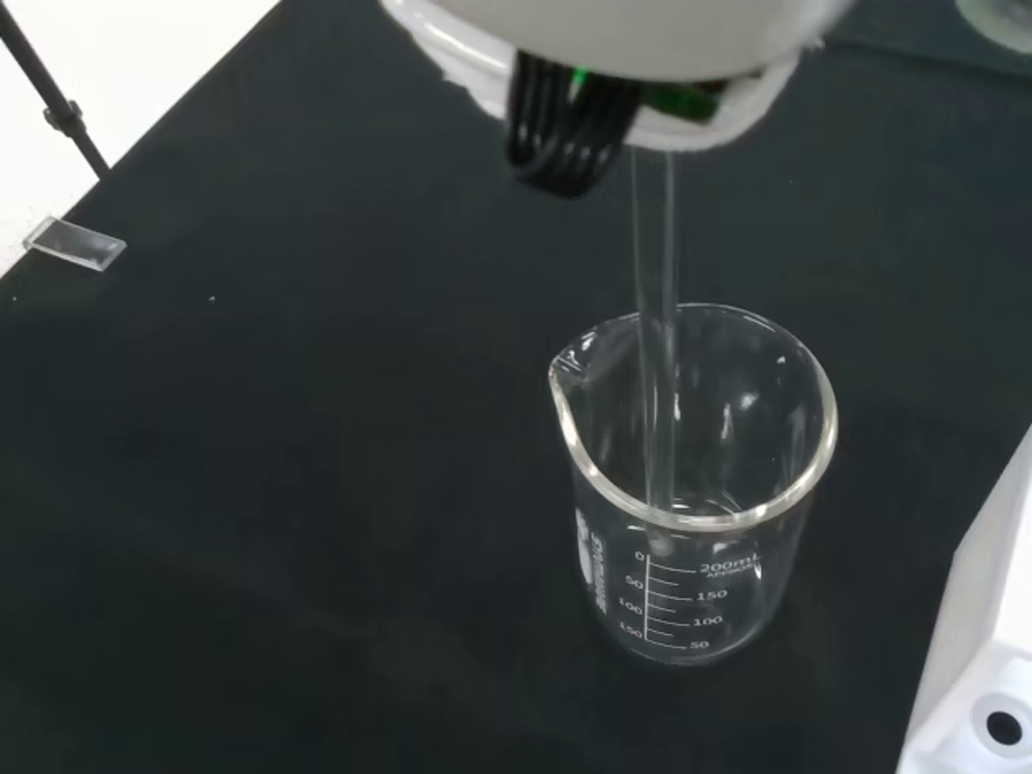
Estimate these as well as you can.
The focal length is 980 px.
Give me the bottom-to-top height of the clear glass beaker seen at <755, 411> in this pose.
~0.097 meters
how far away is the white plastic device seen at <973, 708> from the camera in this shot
~0.288 meters
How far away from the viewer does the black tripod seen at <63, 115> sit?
~1.049 meters
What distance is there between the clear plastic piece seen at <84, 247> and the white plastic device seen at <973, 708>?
~0.391 meters
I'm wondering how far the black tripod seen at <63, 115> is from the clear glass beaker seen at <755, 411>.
~0.993 meters
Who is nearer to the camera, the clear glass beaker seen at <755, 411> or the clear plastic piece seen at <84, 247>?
The clear glass beaker
